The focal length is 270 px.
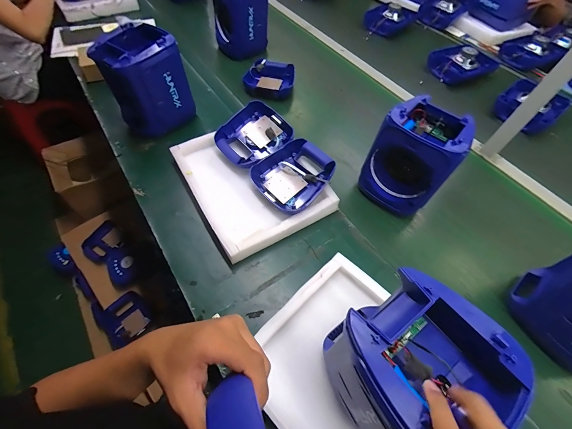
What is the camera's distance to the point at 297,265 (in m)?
0.596

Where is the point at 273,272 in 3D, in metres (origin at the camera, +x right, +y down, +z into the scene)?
(-0.026, 0.123, 0.585)

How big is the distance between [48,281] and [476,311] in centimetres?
161.2

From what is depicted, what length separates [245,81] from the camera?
0.915 metres

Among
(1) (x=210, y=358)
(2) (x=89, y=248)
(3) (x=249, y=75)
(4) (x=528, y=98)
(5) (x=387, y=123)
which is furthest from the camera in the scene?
(2) (x=89, y=248)

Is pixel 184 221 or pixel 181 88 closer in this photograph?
pixel 184 221

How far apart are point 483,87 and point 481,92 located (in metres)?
0.016

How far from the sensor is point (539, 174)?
1232 millimetres

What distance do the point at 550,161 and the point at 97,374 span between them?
168.0cm

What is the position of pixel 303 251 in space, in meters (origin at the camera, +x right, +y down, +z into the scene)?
(0.039, 0.082, 0.613)

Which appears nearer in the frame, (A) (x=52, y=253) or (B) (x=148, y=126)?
(B) (x=148, y=126)

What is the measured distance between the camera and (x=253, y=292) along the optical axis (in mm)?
556

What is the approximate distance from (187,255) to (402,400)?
46.4 centimetres

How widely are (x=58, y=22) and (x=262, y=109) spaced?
40.38 inches

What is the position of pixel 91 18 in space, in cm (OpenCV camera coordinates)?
(-81.4, -82.2, 114.9)

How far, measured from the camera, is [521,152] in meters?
1.247

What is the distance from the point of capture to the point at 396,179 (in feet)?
2.184

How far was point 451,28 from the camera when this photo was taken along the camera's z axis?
1.316 m

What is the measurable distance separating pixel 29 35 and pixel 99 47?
88.8 cm

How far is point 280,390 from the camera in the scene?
0.460 metres

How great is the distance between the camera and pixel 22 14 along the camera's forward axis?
1.038m

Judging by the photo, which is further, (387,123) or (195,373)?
(387,123)

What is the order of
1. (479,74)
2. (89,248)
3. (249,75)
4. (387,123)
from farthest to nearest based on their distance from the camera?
(89,248), (479,74), (249,75), (387,123)
